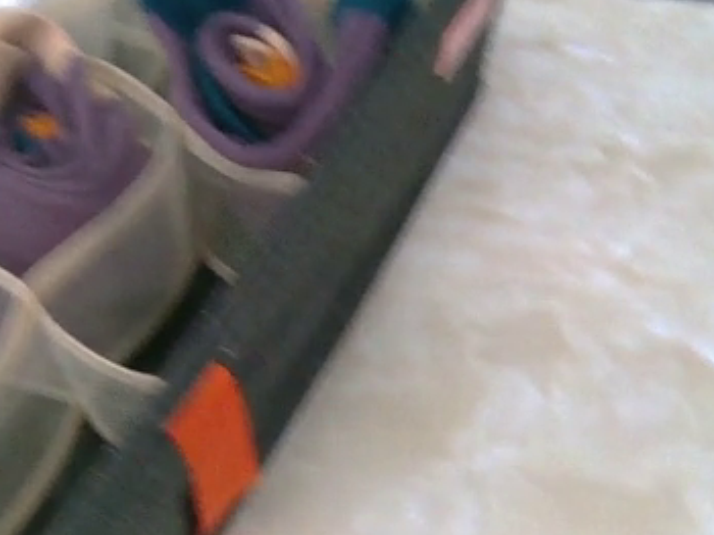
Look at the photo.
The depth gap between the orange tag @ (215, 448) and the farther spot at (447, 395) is 0.10 m.
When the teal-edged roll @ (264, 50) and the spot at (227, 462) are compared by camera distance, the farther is the teal-edged roll @ (264, 50).
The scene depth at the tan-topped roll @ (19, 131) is 0.23 m.
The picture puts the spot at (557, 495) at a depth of 0.28 m.
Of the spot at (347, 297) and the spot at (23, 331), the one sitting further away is the spot at (347, 297).
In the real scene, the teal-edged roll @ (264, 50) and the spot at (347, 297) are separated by 0.09 m, point to point.
